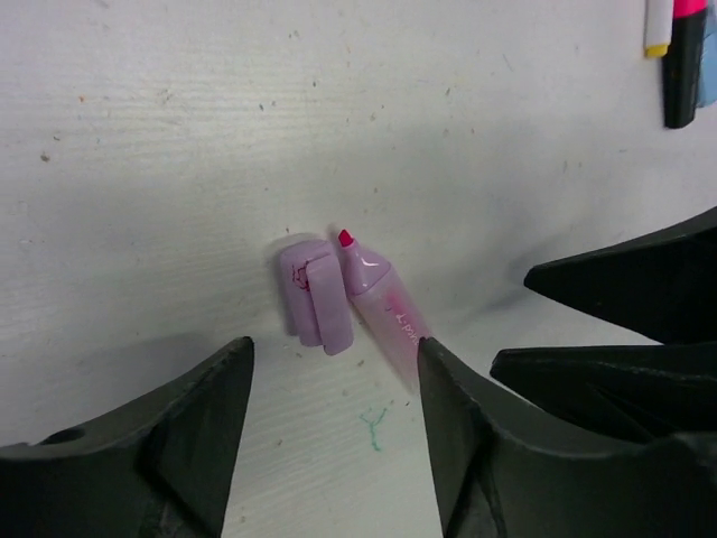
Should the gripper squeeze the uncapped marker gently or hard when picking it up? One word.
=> Gently
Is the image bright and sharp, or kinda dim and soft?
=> It's fairly dim and a bit soft, with darker corners.
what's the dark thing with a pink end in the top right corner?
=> a black and pink marker
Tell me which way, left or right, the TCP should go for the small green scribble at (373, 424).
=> right
